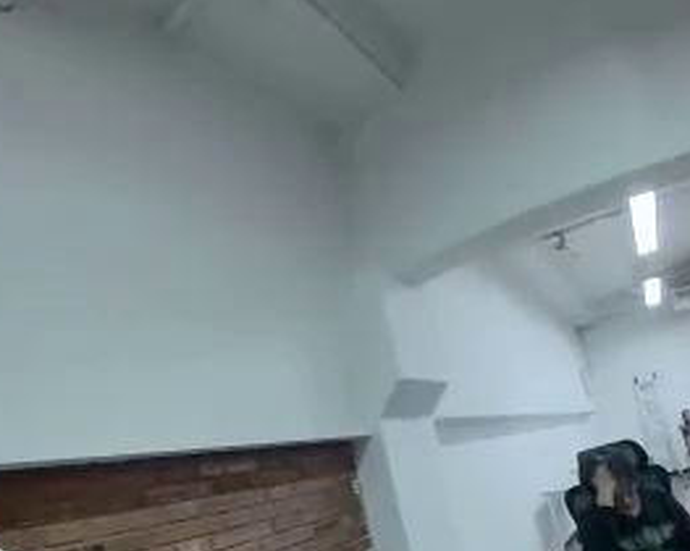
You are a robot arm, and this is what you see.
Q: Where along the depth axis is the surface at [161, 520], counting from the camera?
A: 1.09 meters
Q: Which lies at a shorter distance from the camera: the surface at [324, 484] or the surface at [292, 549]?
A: the surface at [292, 549]
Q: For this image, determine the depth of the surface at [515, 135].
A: 1.70 meters
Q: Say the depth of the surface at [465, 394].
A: 2.47 meters
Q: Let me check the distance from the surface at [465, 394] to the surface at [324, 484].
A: 1.29 meters
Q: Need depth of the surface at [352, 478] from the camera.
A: 1.66 meters
